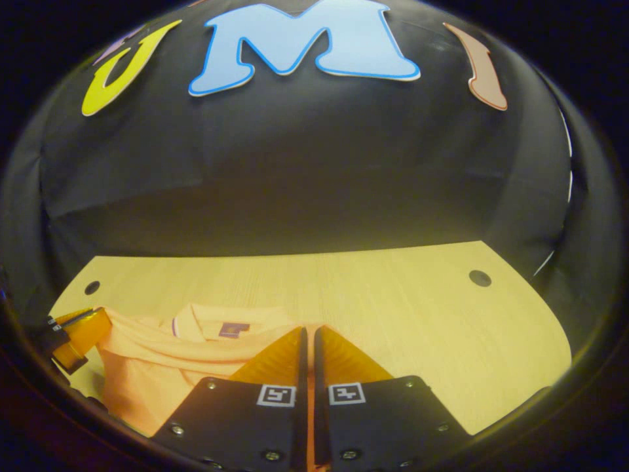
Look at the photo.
what depth is the point at (265, 244) at
Reply in plain English.
Looks like 15.2 inches.
Where along the depth axis is the point at (377, 115), counting from the camera? Reply in plain English.
It's about 10.1 inches away.
Estimate the camera's range to the point at (248, 217). Reply in plain English.
13.7 inches, roughly.
For this image, determine the depth of the point at (289, 219). Reply in plain English.
Maybe 14.1 inches.
does the camera sit more than 6.3 inches from the point at (454, 180)
Return a boolean.
true
